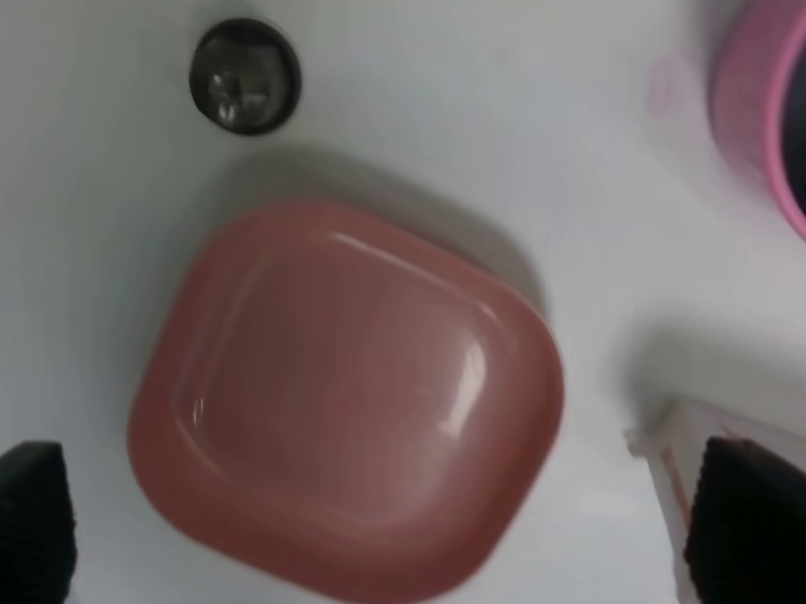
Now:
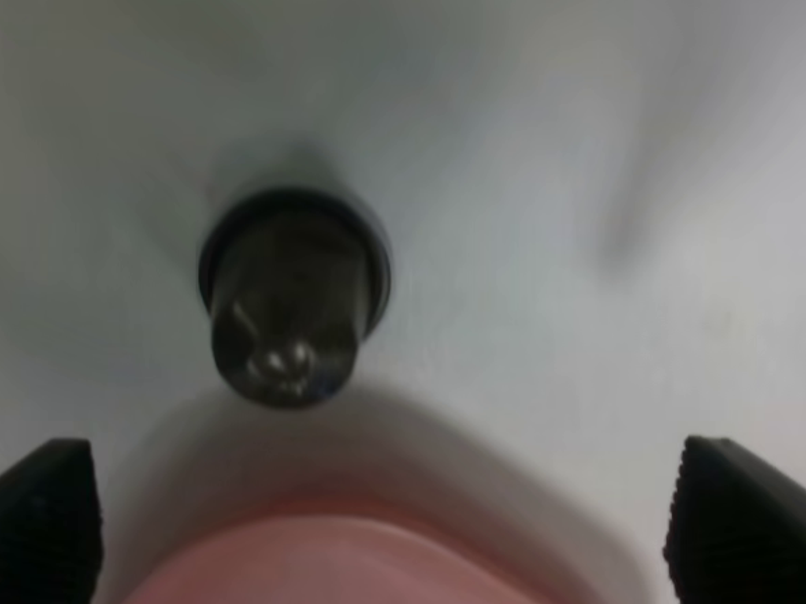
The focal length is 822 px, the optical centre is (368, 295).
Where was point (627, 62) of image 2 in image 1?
out of view
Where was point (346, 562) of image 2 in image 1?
[322, 279]
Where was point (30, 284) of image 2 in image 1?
[107, 121]
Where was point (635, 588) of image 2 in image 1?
[523, 279]
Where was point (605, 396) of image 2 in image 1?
[458, 135]
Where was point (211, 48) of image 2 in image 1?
out of view
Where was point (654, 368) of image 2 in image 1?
[482, 109]
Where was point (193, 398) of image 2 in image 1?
[209, 182]
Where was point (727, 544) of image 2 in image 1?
on the gripper
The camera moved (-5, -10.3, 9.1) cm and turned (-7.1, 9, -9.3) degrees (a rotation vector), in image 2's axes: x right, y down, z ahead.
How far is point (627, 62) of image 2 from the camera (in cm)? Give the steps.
Match in image 1: out of view, so can't triangulate
Estimated depth ≈ 13.9 cm
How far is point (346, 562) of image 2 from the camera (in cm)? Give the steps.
Match in image 1: (322, 279)
Lens distortion: small
Without the rotation = (322, 279) rotated by (7.1, -9, 9.3) degrees = (201, 157)
Parallax in y = 157 − 562 = -405 px
Pixels from centre = 157 − 295 = -138 px
Depth = (focal length × move down − pixels from centre × move ahead) ÷ parallax = (822 × (-10.3) − (-138) × 9.1) ÷ (-405) = (-8466.6 − (-1255.8)) ÷ (-405) = -7210.8 ÷ (-405) = 17.8 cm
